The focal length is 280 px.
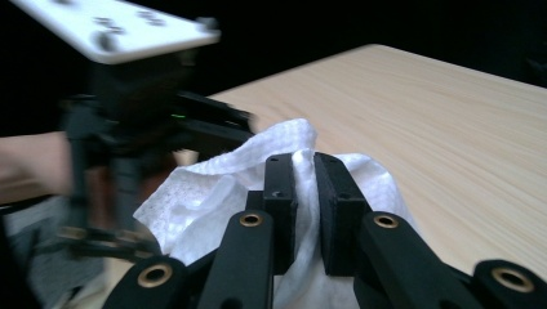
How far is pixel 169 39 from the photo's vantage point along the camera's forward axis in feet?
0.461

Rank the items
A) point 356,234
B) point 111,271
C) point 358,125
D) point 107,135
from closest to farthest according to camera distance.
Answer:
1. point 356,234
2. point 107,135
3. point 111,271
4. point 358,125

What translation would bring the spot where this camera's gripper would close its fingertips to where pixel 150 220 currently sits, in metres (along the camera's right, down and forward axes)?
(-0.059, 0.021, 0.002)

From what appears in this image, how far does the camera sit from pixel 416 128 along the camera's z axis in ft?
1.201

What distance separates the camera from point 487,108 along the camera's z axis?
1.256 ft

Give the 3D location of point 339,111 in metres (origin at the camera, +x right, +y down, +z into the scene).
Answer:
(0.100, -0.065, 0.423)

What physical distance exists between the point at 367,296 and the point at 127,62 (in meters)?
0.137

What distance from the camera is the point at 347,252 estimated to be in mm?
76

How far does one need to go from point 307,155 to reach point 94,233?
0.100 meters

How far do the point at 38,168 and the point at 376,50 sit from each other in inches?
24.48

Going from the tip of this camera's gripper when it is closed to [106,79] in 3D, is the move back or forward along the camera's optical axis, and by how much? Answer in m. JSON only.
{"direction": "forward", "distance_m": 0.020}

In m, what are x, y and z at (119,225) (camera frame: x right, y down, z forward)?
(-0.061, 0.029, 0.111)

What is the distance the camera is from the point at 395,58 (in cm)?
56.5

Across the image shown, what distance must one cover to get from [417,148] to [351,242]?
300 millimetres

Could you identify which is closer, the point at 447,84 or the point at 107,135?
the point at 107,135

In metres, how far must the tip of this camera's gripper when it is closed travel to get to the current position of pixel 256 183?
0.023

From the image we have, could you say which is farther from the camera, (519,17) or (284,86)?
(519,17)

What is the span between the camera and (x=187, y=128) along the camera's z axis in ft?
0.571

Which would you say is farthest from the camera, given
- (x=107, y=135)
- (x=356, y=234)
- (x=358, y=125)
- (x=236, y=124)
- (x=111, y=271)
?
(x=358, y=125)

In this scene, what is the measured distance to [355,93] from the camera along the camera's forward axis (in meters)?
0.465

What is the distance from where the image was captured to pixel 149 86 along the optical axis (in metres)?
0.144

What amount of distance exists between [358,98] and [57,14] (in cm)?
40.0

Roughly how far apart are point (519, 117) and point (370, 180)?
38.0 cm

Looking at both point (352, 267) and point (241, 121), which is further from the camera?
point (241, 121)

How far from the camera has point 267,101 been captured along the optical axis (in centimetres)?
47.9

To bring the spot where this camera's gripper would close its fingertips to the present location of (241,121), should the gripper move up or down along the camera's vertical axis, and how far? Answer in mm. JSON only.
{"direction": "up", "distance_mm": 31}

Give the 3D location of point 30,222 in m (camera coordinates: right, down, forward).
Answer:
(-1.118, 0.313, 1.282)
